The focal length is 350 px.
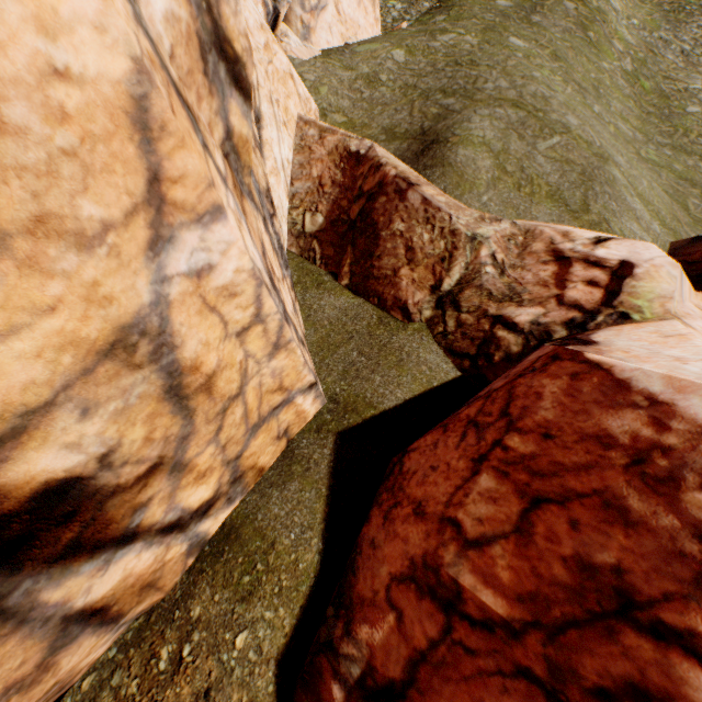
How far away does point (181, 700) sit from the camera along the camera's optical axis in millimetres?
4594

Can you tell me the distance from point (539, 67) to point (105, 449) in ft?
75.9

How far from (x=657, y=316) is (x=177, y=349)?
8.61 metres

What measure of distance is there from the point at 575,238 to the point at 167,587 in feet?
36.4

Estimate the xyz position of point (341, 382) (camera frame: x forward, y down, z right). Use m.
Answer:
(8.32, 0.74, -0.22)

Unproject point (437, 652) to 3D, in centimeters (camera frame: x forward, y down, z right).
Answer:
(396, 340, 97)

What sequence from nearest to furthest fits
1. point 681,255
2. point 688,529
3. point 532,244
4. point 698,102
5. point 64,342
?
point 64,342 < point 688,529 < point 532,244 < point 681,255 < point 698,102

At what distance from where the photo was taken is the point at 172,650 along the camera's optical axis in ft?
16.6

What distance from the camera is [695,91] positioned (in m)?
22.4

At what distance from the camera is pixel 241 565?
5676mm

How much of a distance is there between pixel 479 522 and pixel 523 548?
57 cm

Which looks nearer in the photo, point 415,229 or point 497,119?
point 415,229

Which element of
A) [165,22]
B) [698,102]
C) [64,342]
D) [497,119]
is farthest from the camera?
[698,102]

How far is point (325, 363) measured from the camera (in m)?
8.76

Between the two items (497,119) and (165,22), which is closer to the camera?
(165,22)

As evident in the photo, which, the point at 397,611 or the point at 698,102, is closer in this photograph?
the point at 397,611

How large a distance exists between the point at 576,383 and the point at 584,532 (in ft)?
6.16

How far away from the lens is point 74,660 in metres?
4.54

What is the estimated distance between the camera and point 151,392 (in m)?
3.97

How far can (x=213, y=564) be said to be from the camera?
19.1 feet

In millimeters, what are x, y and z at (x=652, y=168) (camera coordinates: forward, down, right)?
(15633, -8134, 13410)

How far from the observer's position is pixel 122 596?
4863mm

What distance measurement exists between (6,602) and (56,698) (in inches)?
111
